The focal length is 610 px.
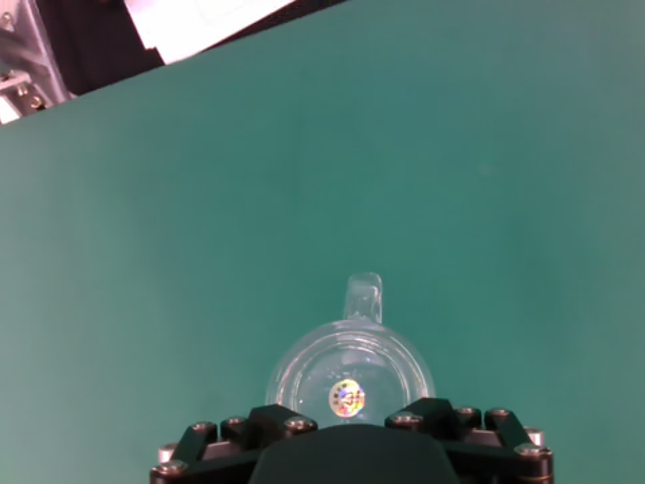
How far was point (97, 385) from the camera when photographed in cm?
50.8

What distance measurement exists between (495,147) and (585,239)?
104 millimetres

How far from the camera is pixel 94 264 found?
0.494 meters

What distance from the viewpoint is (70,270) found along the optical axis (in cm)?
49.6

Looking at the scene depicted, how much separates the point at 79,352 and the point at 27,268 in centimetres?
7.9

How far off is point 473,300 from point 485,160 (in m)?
0.112

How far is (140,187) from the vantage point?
484mm

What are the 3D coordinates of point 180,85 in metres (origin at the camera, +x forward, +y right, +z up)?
(0.472, -0.108, 0.119)

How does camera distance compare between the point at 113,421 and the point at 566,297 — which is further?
the point at 113,421

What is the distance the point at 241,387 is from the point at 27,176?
0.235 metres

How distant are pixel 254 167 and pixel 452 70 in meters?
0.169

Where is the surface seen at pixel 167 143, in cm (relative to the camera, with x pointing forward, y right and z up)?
(47.9, -11.9, 7.6)

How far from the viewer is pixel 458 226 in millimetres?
477

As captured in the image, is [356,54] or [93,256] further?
[93,256]

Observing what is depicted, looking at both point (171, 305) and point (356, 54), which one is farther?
point (171, 305)

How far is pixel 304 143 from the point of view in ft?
1.554

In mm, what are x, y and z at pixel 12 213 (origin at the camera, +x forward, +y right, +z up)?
(491, -241, 22)

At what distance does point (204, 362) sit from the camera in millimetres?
501

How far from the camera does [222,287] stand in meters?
0.492

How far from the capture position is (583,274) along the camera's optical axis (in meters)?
0.477

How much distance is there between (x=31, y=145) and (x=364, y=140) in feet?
0.841
